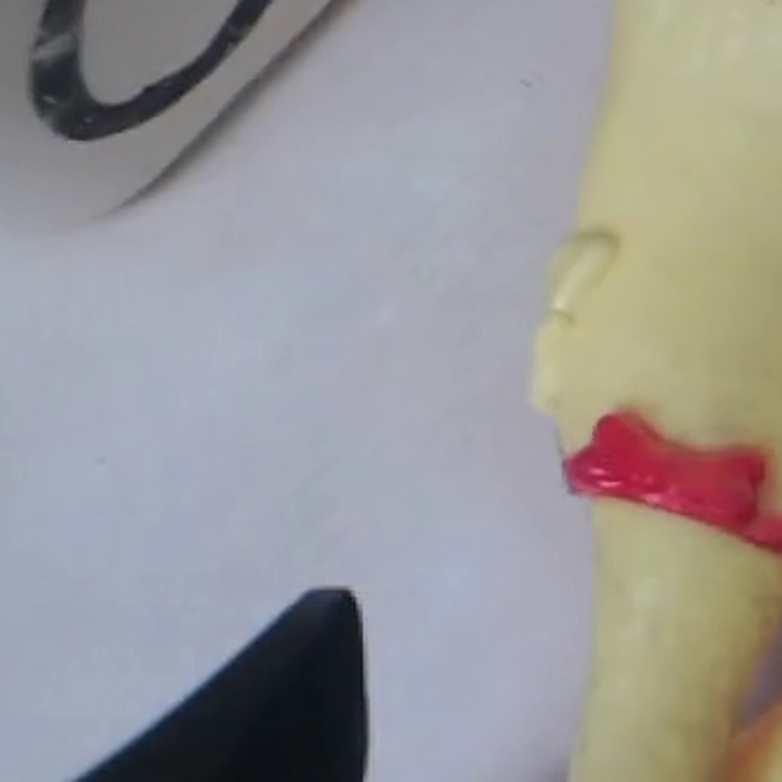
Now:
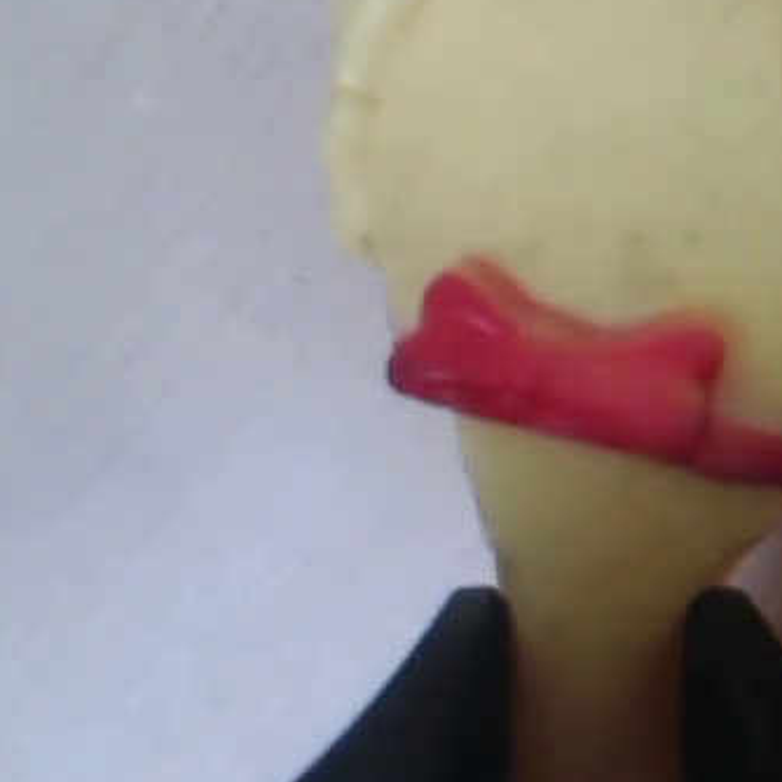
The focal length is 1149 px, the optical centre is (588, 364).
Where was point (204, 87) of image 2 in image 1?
[416, 314]
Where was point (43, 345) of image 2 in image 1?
[284, 474]
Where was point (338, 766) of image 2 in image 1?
on the gripper
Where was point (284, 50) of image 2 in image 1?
[471, 294]
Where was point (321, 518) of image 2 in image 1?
[458, 611]
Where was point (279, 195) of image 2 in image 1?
[456, 386]
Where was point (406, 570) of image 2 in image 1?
[513, 653]
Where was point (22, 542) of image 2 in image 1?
[247, 611]
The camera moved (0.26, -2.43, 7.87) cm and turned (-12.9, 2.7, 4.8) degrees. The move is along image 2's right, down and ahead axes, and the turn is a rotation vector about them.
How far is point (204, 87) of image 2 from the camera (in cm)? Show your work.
Same point in image 1: (416, 314)
Lens distortion: small
Corrected for the turn = (416, 314) rotated by (12.9, -2.7, -4.8) degrees = (338, 64)
Parallax in x = 338 - 204 = 134 px
Pixels from centre = 338 - 588 = -250 px
Depth = (focal length × move right - pixels from centre × move ahead) / parallax = (1149 × 0.26 - (-250) × 7.87) / 134 = (298.74 - (-1967.5)) / 134 = 2266.24 / 134 = 16.9 cm
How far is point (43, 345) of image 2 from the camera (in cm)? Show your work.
Same point in image 1: (284, 474)
Lens distortion: small
Corrected for the turn = (284, 474) rotated by (12.9, -2.7, -4.8) degrees = (224, 242)
Parallax in x = 224 - 43 = 181 px
Pixels from centre = 224 - 588 = -364 px
Depth = (focal length × move right - pixels from centre × move ahead) / parallax = (1149 × 0.26 - (-364) × 7.87) / 181 = (298.74 - (-2864.68)) / 181 = 3163.42 / 181 = 17.5 cm
